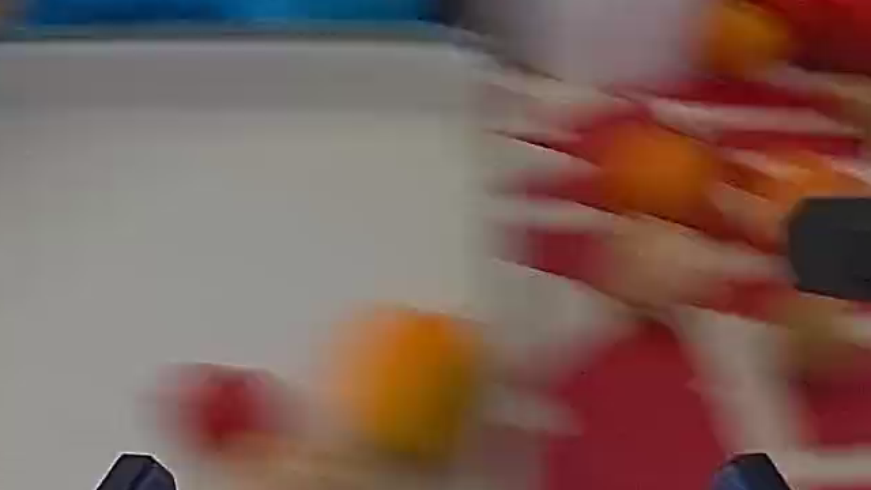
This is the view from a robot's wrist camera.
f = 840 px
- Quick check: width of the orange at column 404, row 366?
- Roughly 36 millimetres.
